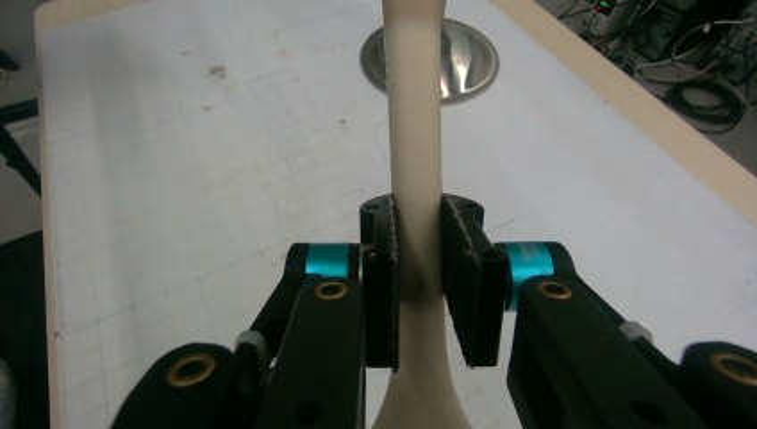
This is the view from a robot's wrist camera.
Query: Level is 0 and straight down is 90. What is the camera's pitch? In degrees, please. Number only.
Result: 58
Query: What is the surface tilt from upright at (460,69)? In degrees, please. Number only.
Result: 85
